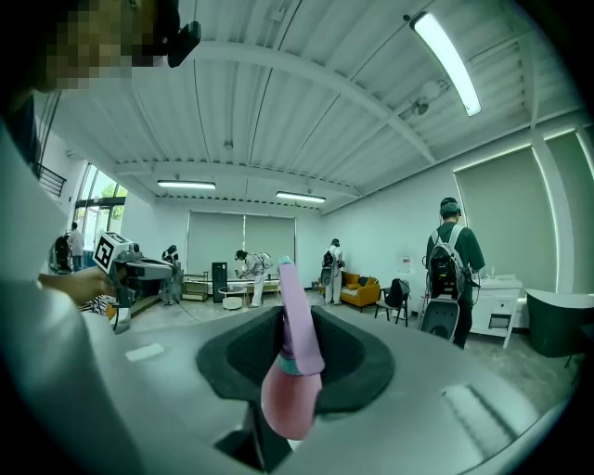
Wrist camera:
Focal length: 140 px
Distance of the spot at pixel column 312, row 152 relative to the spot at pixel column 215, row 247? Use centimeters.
Straight line: 398.2 cm.
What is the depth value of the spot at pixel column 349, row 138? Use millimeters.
Its depth is about 1858 mm.
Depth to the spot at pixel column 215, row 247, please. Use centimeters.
Depth: 422.7 cm.
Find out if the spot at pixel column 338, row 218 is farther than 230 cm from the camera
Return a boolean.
True
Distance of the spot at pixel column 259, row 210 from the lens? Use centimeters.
About 476.5 cm from the camera.
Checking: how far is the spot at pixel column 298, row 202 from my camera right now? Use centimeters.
Somewhere near 486.9 cm.
